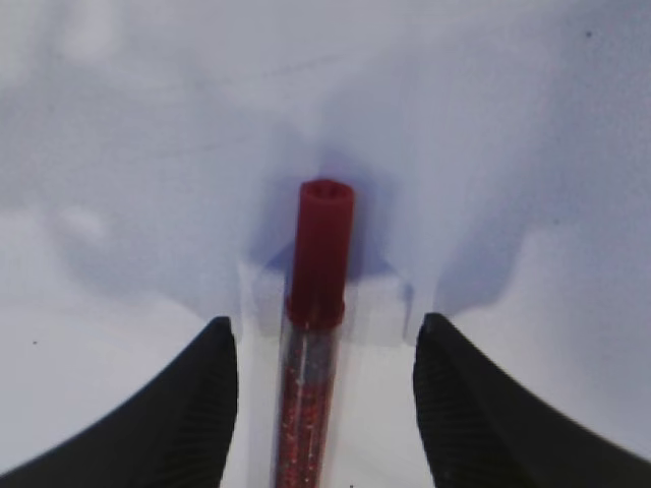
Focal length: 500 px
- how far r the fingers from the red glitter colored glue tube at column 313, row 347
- 0.6cm
